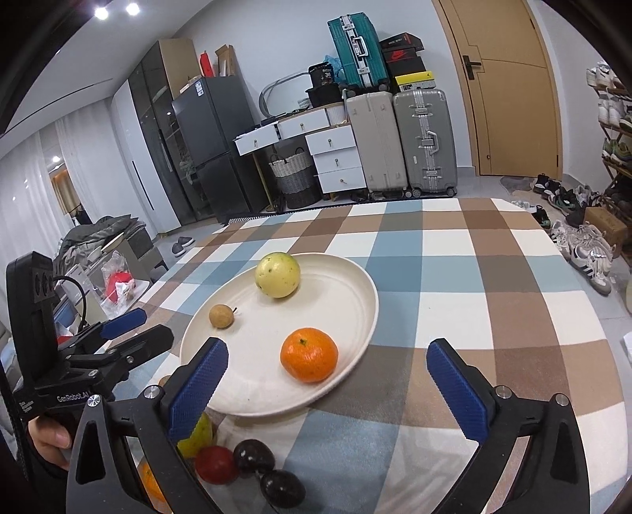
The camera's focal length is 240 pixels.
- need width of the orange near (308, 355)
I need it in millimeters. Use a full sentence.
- In reality, the orange near (308, 355) is 45 mm wide.
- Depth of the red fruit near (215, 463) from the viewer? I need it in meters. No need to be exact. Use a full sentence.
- The distance between the lens and the red fruit near (215, 463) is 0.12 m.
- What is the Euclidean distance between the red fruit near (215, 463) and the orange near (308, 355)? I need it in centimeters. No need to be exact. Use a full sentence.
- Measured point to point, the red fruit near (215, 463) and the orange near (308, 355) are 11 cm apart.
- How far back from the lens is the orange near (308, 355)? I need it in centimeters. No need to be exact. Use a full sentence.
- From the viewpoint of this photo, the orange near (308, 355) is 17 cm away.
